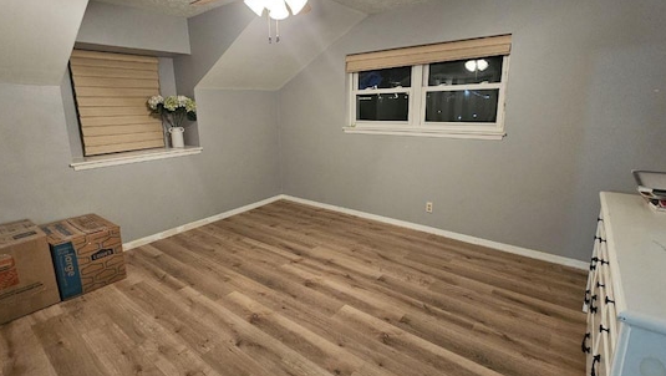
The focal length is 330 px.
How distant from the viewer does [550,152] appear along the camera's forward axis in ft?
9.09

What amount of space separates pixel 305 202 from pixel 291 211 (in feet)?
1.05

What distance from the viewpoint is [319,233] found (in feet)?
11.8

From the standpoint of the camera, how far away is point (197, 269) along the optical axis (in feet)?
9.15

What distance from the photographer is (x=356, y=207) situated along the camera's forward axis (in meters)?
4.08

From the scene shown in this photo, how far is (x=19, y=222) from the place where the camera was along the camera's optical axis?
2.43 meters

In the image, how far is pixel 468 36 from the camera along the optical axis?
2920mm

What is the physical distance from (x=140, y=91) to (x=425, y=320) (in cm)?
352

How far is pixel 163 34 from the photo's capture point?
10.4 feet

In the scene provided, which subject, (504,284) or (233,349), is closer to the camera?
(233,349)

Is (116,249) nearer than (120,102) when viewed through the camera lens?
Yes

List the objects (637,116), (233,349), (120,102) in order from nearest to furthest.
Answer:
(233,349) → (637,116) → (120,102)

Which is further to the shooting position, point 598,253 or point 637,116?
point 637,116

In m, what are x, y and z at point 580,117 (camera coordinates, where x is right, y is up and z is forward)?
(1.91, 0.55, 2.60)

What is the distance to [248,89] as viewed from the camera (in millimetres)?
4044

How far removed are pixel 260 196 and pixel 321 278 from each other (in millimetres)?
2149

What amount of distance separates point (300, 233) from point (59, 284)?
2059 millimetres

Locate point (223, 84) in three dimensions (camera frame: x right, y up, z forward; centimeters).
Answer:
(-126, 120, 370)

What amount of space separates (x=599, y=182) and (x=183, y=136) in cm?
405

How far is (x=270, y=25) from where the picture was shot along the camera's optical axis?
308 cm

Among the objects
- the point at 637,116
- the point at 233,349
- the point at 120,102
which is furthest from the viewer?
the point at 120,102

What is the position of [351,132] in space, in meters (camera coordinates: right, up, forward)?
(0.21, 0.66, 3.87)

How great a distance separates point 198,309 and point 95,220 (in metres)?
1.27
